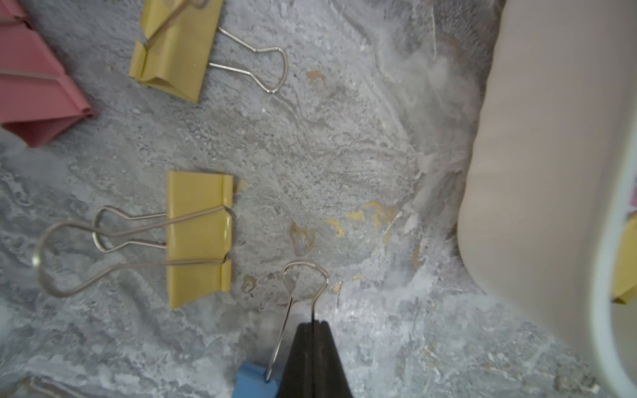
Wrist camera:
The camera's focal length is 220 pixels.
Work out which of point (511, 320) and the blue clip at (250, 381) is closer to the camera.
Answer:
The blue clip at (250, 381) is closest.
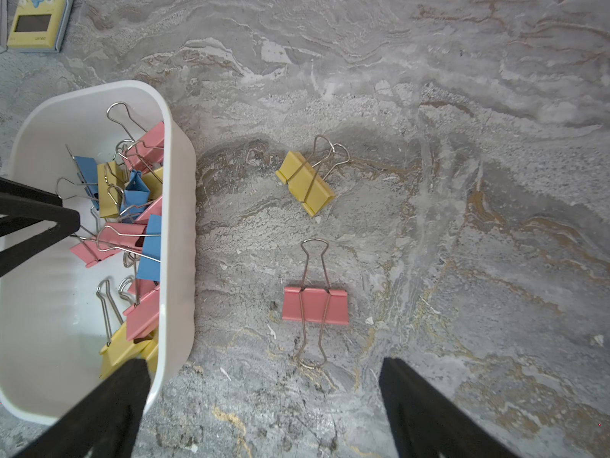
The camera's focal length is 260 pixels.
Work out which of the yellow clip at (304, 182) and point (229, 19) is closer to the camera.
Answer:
The yellow clip at (304, 182) is closest.
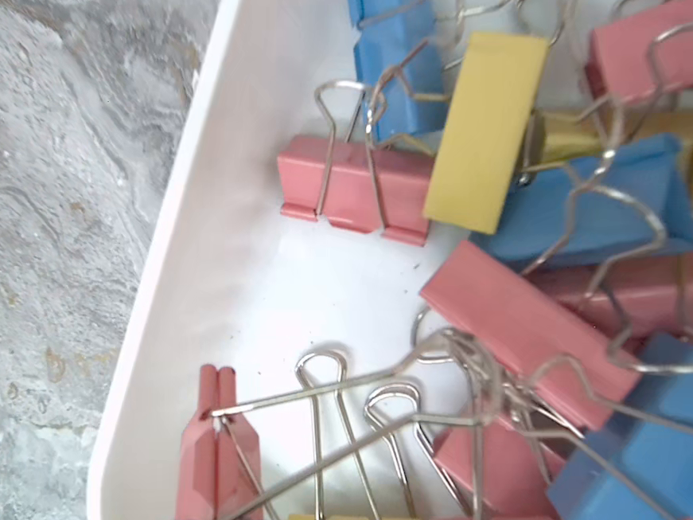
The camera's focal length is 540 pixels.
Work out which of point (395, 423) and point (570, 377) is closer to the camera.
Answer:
Point (570, 377) is closest.
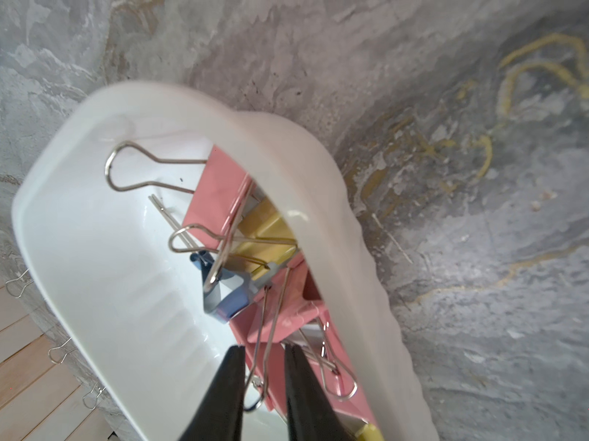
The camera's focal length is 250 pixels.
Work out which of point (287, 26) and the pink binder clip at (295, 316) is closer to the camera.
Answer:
Point (287, 26) is closest.
